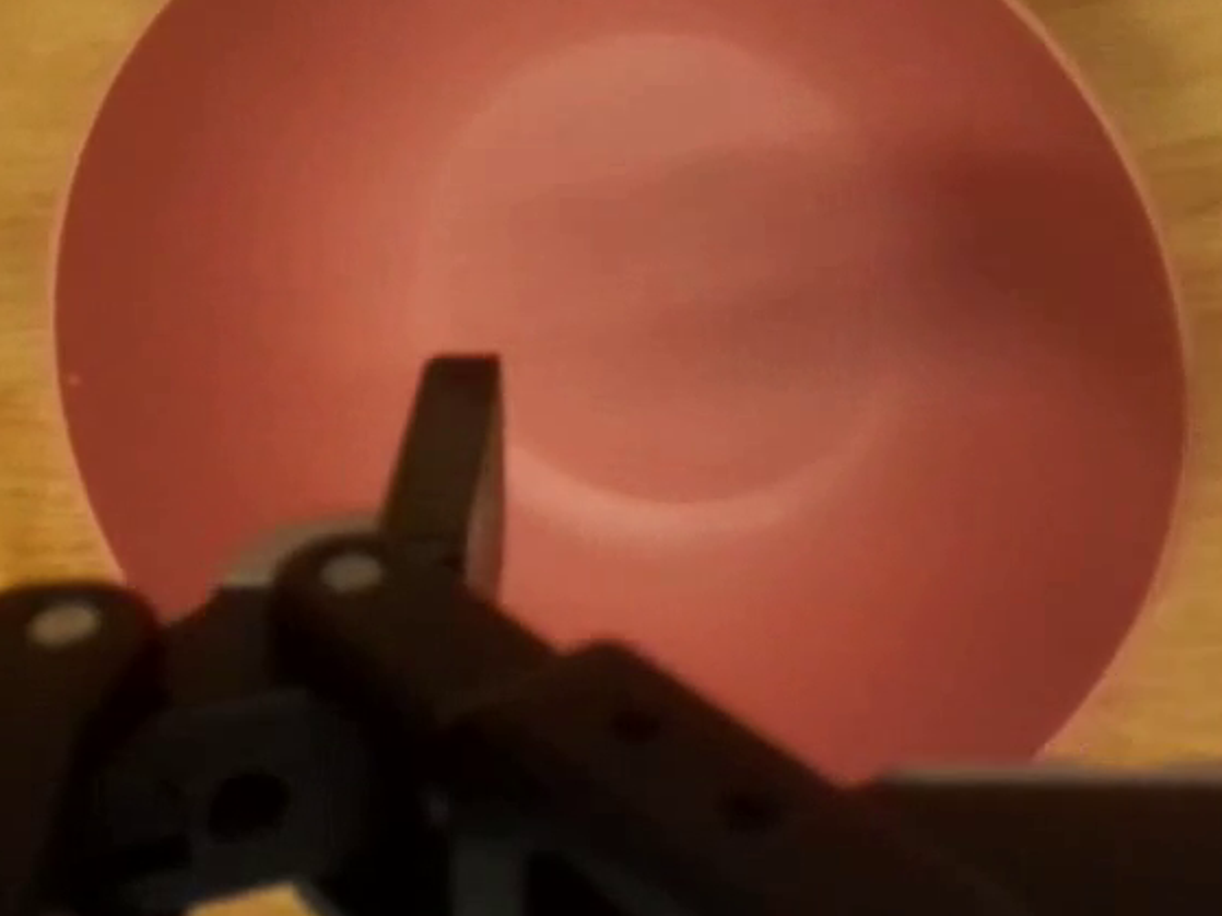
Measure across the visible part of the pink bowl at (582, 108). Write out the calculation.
Physical size ~ 17.7 cm
Edge pixels: (88, 136), (1184, 401)
Size in pixels = sqrt((1184 - 88)**2 + (401 - 136)**2) = 1128 px
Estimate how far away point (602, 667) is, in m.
0.097
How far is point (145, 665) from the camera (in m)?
0.106
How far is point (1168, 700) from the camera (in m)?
0.306
